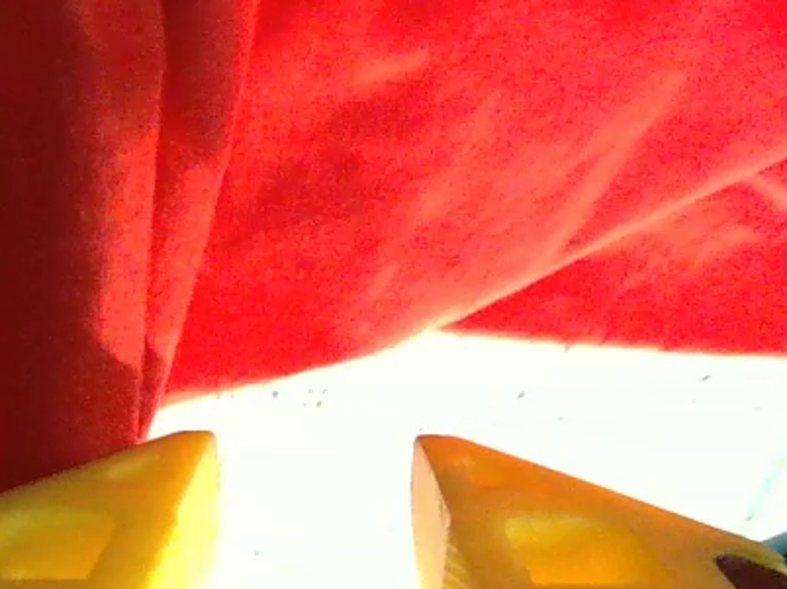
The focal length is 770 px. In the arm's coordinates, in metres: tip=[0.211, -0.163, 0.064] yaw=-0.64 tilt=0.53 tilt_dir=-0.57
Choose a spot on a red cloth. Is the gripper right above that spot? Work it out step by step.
Red cloth: at (132, 63)
Going straight down, the gripper lands at: (180, 301)
Offset right in the image ≈ -0.006 m
Offset up in the image ≈ 0.044 m
Image right, in the arm's axes = (cos(yaw), sin(yaw)) = (cos(-0.64), sin(-0.64)) = (0.802, -0.597)
Image up, in the arm's axes = (-sin(yaw), cos(yaw)) = (0.597, 0.802)
Move = offset right · image right + offset up · image up = -0.006 · (0.802, -0.597) + 0.044 · (0.597, 0.802) = (0.021, 0.039) m
Goal = tip + move = (0.211, -0.163) + (0.021, 0.039) = (0.232, -0.124) m
Length of the move = √(0.021² + 0.039²) = 0.044 m
Lined up (within 0.02 m)? 0.044 ≥ 0.02, so no
